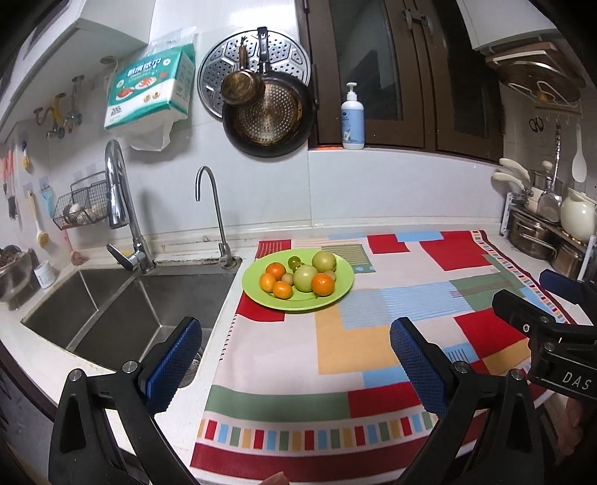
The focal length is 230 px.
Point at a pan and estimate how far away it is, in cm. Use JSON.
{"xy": [272, 127], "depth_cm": 46.3}
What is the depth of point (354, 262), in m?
0.505
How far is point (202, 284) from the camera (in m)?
0.537
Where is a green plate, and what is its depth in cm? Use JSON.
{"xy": [301, 302], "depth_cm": 37.5}
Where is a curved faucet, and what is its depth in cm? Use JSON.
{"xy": [227, 261], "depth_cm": 52.9}
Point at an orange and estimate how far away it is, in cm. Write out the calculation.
Pixel: (322, 285)
Endpoints: (311, 284), (334, 284)
Apparent size = 334 - 311 = 23 px
Physical size ≈ 3.8 cm
Depth = focal length × physical size / apparent size = 230 × 3.8 / 23 = 38.0 cm
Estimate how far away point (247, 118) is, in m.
0.452
